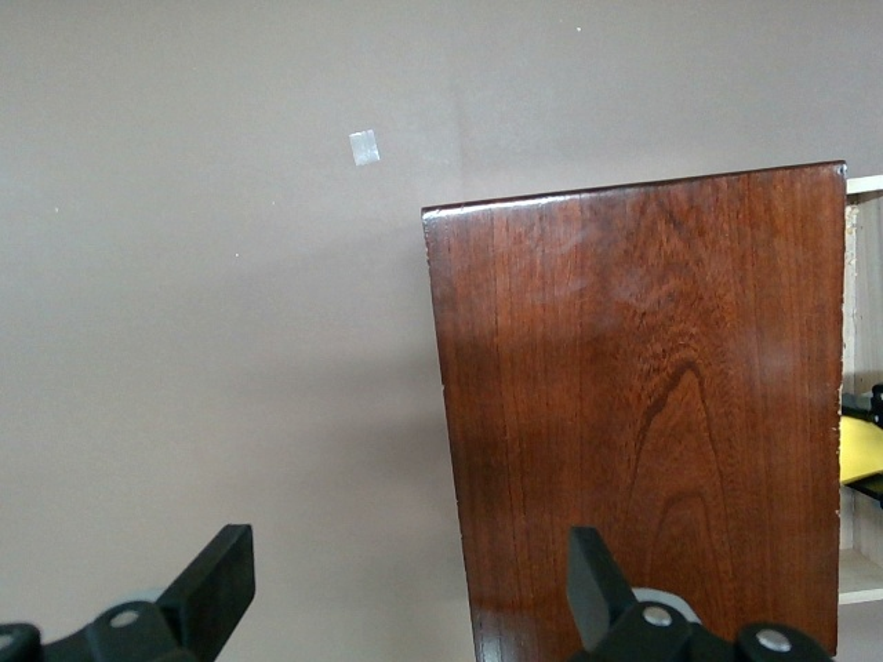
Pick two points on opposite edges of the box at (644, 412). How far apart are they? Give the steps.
Real span ≈ 25.5 cm
Opposite edges: (447, 418), (840, 408)
Apparent span = √((840 - 447)² + (418 - 408)²) = 393 px
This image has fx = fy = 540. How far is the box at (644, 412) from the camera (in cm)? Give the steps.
Depth = focal length × real span / apparent span = 540 × 25.5 / 393 = 35.0 cm
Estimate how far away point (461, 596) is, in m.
0.600
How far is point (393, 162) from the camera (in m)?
0.516
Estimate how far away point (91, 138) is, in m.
0.513
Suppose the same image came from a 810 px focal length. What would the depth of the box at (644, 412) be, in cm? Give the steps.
Depth = focal length × real span / apparent span = 810 × 25.5 / 393 = 52.6 cm
